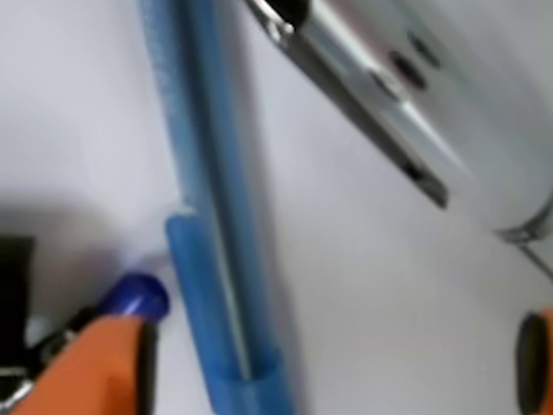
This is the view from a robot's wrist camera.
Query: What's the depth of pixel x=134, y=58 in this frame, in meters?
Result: That's 0.079 m.
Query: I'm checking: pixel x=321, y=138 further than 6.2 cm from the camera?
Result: yes
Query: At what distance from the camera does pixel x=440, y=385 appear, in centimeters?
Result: 11.9 cm, roughly.
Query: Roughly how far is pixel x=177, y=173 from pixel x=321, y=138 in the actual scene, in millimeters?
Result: Roughly 20 mm.
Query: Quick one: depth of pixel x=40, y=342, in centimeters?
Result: Roughly 8.9 cm from the viewpoint.
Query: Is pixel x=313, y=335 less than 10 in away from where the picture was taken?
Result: yes
